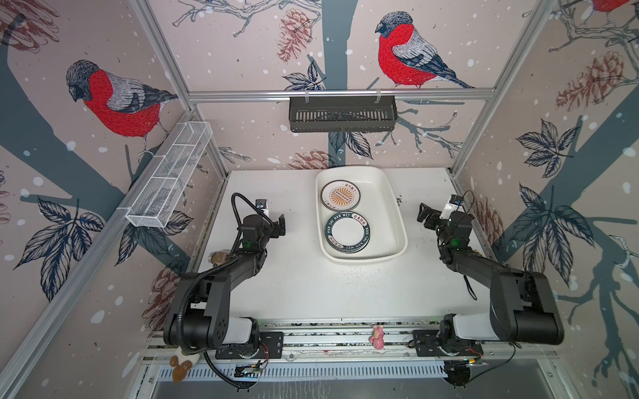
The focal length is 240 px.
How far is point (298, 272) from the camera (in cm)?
89.4
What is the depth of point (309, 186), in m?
1.18
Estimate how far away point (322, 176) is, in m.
1.10
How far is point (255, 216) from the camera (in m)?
0.74
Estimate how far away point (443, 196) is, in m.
1.14
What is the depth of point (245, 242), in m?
0.71
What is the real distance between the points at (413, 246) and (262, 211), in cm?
60.4
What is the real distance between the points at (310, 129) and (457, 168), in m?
0.80
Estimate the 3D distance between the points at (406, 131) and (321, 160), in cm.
42.6
